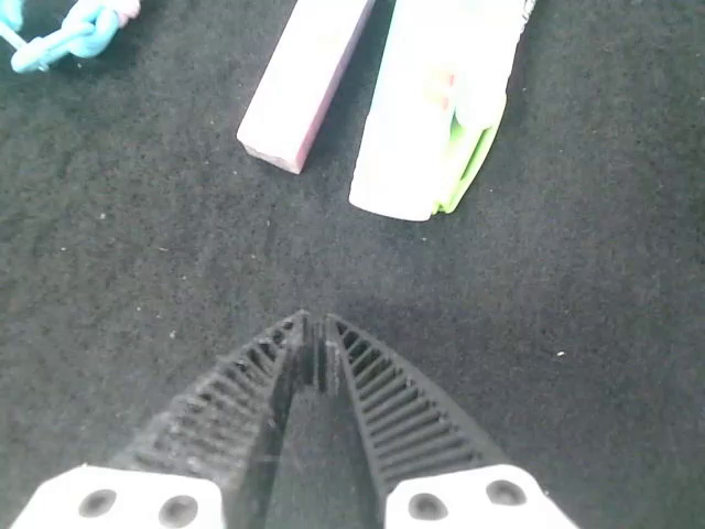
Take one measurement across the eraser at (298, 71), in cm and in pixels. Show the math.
True size ~ 2.0 cm
Edge pixels: (270, 59), (336, 88)
Size in the image = sqrt((336 - 270)**2 + (88 - 59)**2) = 72 px
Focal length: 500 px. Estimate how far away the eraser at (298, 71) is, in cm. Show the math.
Depth = focal length * true size / size in the image = 500 * 2.0 / 72 = 13.9 cm
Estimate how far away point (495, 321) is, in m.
0.142
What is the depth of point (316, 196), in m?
0.147
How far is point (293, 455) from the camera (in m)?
0.142
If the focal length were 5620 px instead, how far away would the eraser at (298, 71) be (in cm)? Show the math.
Depth = focal length * true size / size in the image = 5620 * 2.0 / 72 = 156.1 cm
